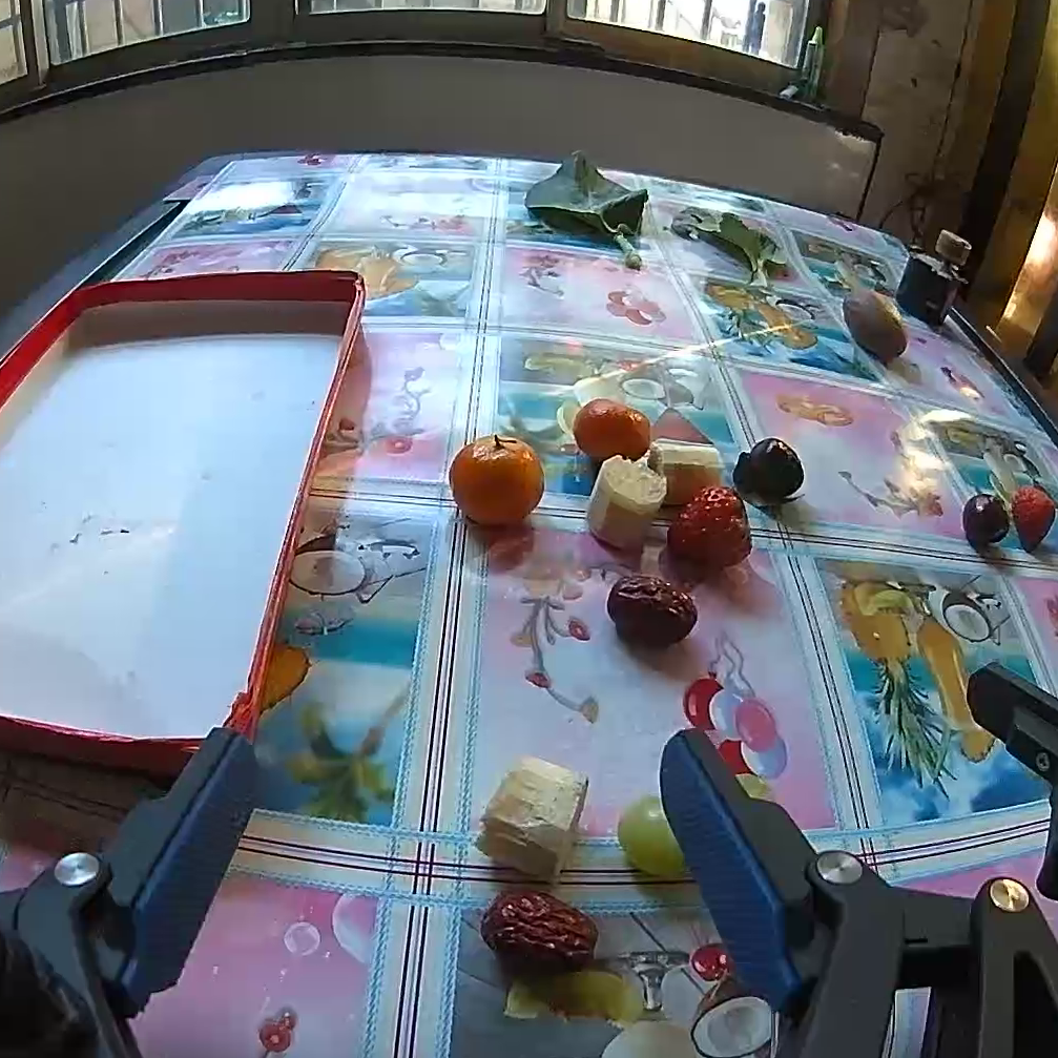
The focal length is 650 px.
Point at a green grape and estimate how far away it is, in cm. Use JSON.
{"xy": [650, 834], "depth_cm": 15.7}
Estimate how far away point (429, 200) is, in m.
0.509
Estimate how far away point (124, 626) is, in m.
0.210
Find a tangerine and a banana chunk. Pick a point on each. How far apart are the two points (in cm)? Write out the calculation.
Tangerine: pixel (495, 482), depth ~ 23.8 cm
Banana chunk: pixel (535, 816), depth ~ 15.0 cm
Difference in the image plane ~ 9.2 cm
Depth difference = 23.8 - 15.0 = 8.8 cm
Straight-line distance = sqrt(difference in the image plane**2 + depth difference**2) = sqrt(9.2**2 + 8.8**2) = 12.7 cm
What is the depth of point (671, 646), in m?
0.220
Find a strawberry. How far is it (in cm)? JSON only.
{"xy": [710, 527], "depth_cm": 23.0}
